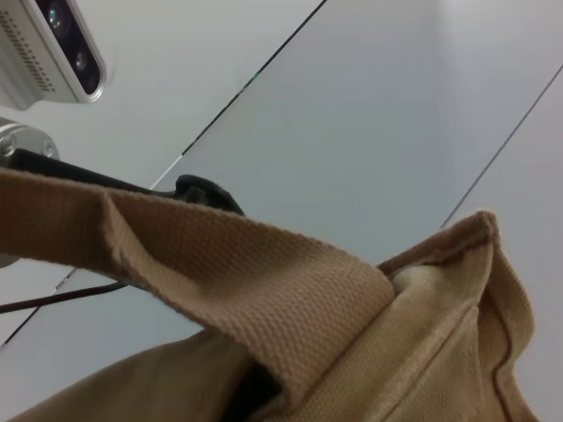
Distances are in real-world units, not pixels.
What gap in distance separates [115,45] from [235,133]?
0.679 ft

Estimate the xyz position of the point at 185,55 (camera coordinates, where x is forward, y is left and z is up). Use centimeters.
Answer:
(90.1, 13.2, 21.3)

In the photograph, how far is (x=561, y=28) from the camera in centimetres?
85.5

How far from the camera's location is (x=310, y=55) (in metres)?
0.989

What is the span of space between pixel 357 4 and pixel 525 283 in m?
0.549

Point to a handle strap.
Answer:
(239, 274)

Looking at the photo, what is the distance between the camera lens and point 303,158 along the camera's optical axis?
0.866 meters

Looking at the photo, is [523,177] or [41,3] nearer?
[41,3]

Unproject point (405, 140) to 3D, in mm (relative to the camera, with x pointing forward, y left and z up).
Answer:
(825, -155, 88)

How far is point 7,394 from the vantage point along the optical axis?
2.584ft

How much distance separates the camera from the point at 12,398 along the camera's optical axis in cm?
78.1

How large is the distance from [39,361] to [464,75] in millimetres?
647

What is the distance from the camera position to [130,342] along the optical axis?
77.6cm

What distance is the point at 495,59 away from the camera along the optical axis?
2.821 ft

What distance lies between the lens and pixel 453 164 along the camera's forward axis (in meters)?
0.778

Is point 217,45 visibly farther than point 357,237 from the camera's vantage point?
Yes

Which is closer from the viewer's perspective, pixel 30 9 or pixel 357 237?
pixel 30 9

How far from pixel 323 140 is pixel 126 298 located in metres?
0.327
